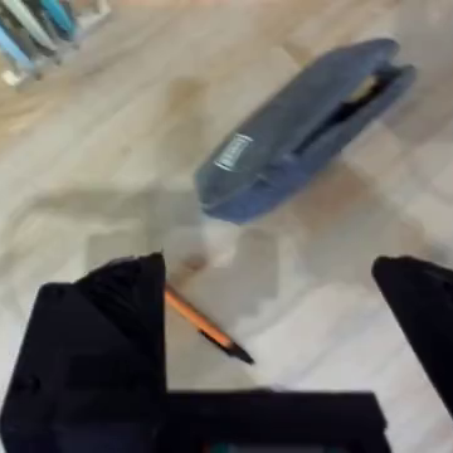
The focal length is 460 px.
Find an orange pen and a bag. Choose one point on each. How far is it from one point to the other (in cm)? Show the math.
Orange pen: pixel (206, 330), depth ≈ 46.4 cm
Bag: pixel (308, 126), depth ≈ 39.2 cm
Gap across the image ≈ 20.6 cm
Depth gap = 46.4 − 39.2 = 7.2 cm
Total distance = √(gap across the image² + depth gap²) = √(20.6² + 7.2²) = 21.8 cm
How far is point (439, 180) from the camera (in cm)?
49.7
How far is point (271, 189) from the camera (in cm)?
40.2
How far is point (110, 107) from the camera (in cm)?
47.3
